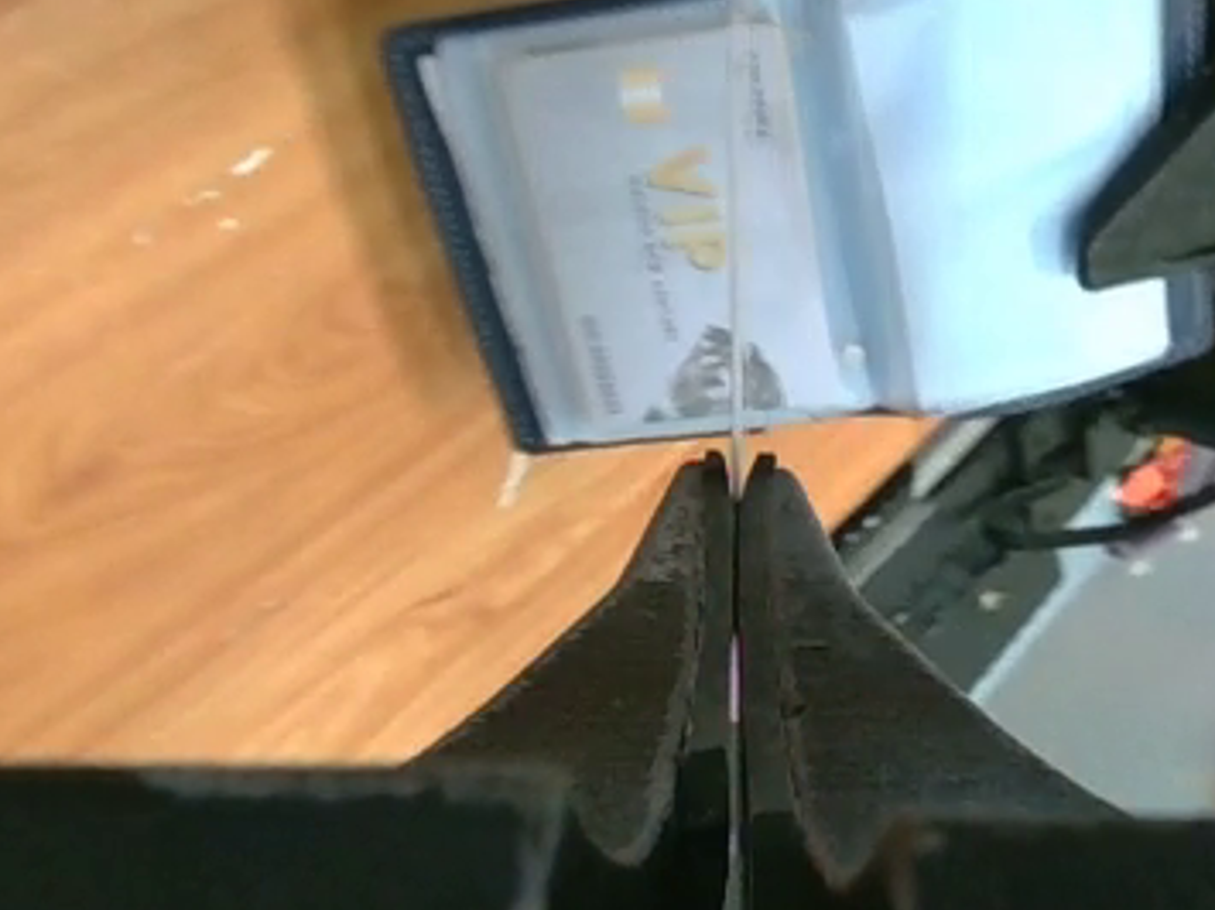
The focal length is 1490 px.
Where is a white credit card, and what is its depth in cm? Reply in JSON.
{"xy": [631, 128], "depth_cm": 27.9}
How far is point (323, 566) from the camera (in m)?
0.337
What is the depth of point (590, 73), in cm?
27.4
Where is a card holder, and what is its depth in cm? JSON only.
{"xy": [973, 63], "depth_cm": 27.0}
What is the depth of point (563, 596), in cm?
39.9
